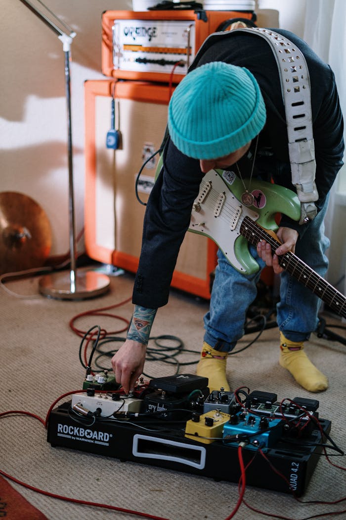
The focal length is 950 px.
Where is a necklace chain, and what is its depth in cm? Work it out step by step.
Position in the image: (251, 168)
Opposite edges: (245, 191), (258, 135)
Span in pixels = sqrt((258 - 245)**2 + (191 - 135)**2) = 57 px
Physical span ~ 18.1 cm
Depth = focal length * physical span / span in pixels = 950 * 18.1 / 57 = 301.7 cm
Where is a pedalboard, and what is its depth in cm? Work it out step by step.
Position in the image: (196, 430)
Opposite edges: (49, 416), (323, 443)
Span in pixels = sqrt((323 - 49)**2 + (443 - 416)**2) = 275 px
Physical span ~ 77.5 cm
Depth = focal length * physical span / span in pixels = 950 * 77.5 / 275 = 267.7 cm
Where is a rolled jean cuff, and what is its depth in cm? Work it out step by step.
Position in the image: (219, 343)
Opposite edges: (203, 338), (233, 348)
Span in pixels = sqrt((233 - 203)**2 + (348 - 338)**2) = 32 px
Physical span ~ 10.4 cm
Depth = focal length * physical span / span in pixels = 950 * 10.4 / 32 = 308.8 cm
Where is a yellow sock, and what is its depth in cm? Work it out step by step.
Position in the image: (301, 365)
Opposite edges: (280, 332), (322, 391)
Span in pixels = sqrt((322 - 280)**2 + (391 - 332)**2) = 72 px
Physical span ~ 24.5 cm
Depth = focal length * physical span / span in pixels = 950 * 24.5 / 72 = 323.3 cm
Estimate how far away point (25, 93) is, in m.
4.187
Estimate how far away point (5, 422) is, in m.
2.936
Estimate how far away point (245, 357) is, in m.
3.455
